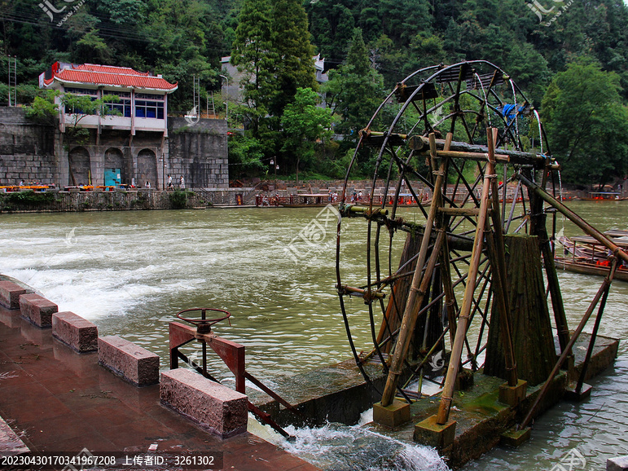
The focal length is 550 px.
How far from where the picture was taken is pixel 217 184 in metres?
49.0

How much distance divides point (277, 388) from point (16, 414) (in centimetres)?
282

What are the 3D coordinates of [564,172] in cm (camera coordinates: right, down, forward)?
(3045, -766, 6622)

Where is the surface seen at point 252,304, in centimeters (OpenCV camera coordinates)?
(-153, 173, 1370)

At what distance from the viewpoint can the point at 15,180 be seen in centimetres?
4119

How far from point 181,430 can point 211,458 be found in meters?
0.60

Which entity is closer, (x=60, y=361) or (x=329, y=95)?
(x=60, y=361)

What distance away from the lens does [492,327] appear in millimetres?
7448

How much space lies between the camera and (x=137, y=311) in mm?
12760

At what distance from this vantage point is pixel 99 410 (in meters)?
5.39

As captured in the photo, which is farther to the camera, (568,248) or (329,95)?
(329,95)

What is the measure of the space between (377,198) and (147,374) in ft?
153

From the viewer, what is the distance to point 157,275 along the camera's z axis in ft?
55.5

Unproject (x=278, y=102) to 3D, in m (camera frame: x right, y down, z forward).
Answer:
(-3.67, -13.64, 55.99)

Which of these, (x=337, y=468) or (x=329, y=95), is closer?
(x=337, y=468)

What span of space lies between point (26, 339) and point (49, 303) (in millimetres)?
894

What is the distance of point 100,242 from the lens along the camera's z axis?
78.4 feet

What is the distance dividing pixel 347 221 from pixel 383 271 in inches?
730

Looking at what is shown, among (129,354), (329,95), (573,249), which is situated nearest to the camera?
(129,354)

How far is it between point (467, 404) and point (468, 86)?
18.9 ft

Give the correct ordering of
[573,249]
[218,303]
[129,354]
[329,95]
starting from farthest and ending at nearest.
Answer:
1. [329,95]
2. [573,249]
3. [218,303]
4. [129,354]

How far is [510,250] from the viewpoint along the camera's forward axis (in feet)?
24.2

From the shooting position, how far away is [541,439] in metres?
6.83
